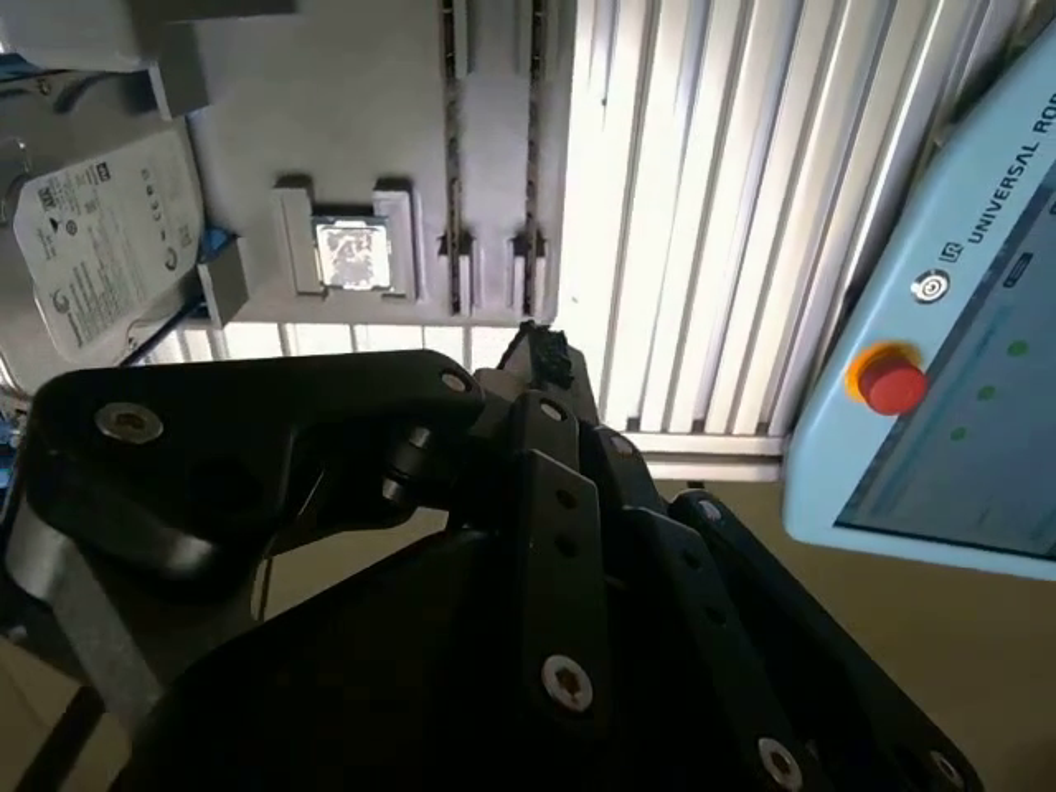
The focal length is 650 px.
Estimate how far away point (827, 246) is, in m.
0.333
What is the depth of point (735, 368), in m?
0.371
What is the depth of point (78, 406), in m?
0.070
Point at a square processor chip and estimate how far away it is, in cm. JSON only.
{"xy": [350, 251], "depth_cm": 31.2}
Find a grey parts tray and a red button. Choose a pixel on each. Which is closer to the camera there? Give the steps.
Grey parts tray: at (332, 99), depth ≈ 28.6 cm
Red button: at (891, 377), depth ≈ 31.6 cm
Depths: 28.6 < 31.6
Answer: grey parts tray
